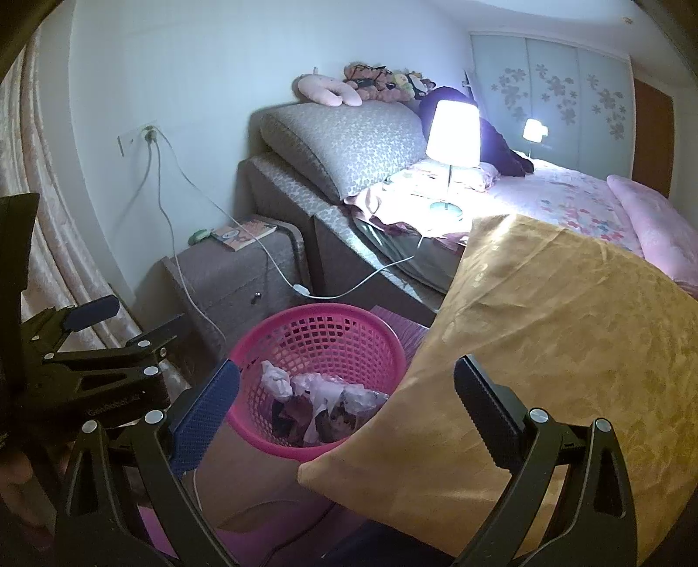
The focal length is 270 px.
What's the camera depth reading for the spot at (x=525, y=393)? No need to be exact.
16 cm

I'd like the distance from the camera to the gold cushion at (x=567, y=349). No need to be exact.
18 cm

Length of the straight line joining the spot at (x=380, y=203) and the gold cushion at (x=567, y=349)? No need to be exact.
78 cm

